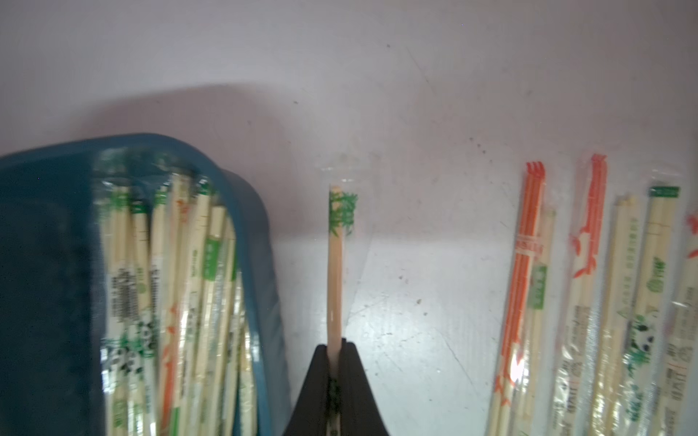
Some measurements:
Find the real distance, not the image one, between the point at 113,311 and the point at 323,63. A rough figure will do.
Approximately 22 cm
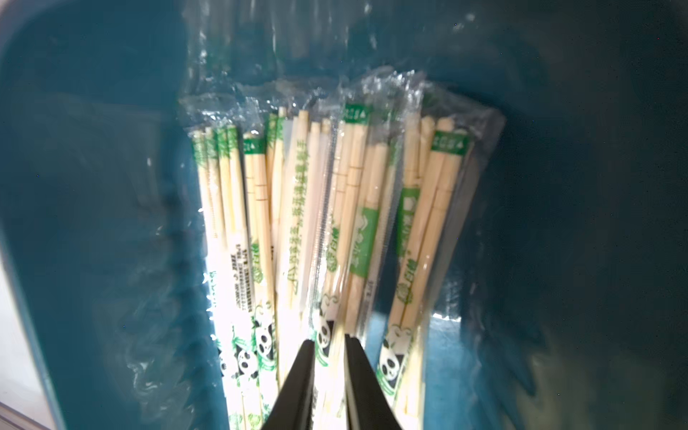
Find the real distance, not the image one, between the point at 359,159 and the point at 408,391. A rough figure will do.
Approximately 10 cm
